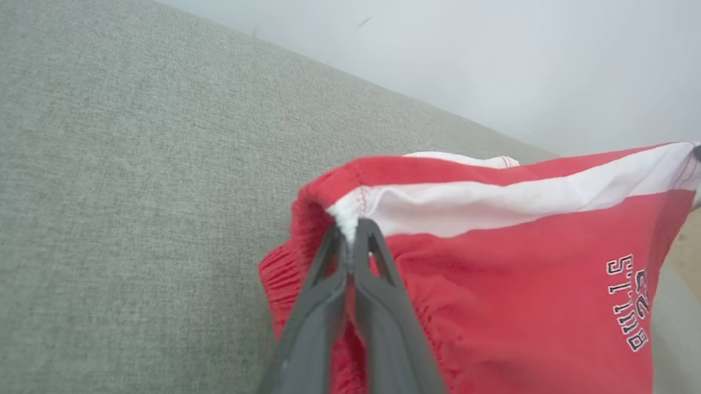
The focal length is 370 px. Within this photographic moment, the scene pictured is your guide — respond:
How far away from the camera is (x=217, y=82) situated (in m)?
0.234

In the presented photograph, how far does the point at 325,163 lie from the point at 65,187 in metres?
0.137

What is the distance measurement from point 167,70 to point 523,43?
0.509 m

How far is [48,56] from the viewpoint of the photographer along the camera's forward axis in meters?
0.178

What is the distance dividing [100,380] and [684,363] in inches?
20.72

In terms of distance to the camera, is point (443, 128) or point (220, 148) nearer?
point (220, 148)

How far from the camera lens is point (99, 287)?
0.407 ft

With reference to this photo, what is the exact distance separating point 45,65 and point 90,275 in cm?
11.8

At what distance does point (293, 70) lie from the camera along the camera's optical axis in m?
0.306

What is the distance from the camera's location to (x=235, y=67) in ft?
0.852

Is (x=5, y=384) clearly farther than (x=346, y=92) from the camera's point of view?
No

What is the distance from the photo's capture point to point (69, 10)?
21.1cm

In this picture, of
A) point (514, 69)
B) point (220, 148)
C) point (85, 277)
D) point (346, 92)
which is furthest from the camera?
point (514, 69)

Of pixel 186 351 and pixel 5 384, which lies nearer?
pixel 5 384

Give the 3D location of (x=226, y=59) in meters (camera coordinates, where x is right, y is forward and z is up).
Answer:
(-0.088, 0.261, 0.097)

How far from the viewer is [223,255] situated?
156mm

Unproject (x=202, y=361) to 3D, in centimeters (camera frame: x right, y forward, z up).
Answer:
(-5.4, 12.7, -6.0)

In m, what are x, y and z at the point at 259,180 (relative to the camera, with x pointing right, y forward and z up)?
(-0.048, 0.194, 0.009)

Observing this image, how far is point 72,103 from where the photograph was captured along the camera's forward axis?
16.6cm

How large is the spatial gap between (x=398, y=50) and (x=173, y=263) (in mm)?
455

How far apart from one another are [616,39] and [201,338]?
2.310ft

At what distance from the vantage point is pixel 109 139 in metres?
0.163

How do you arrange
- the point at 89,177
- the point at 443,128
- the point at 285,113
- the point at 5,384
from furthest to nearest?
the point at 443,128 > the point at 285,113 > the point at 89,177 > the point at 5,384
